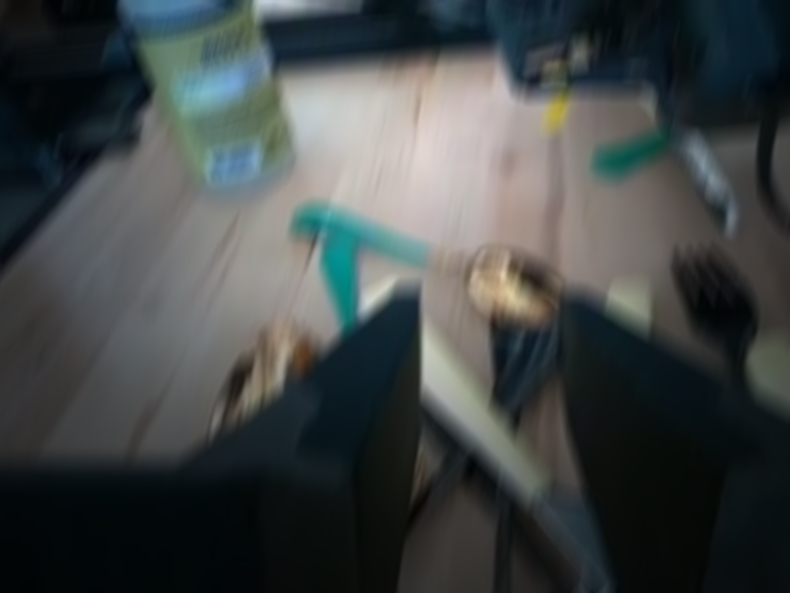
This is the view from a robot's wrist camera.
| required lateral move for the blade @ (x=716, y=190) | Right. |
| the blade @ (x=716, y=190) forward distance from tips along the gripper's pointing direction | 0.241 meters. |
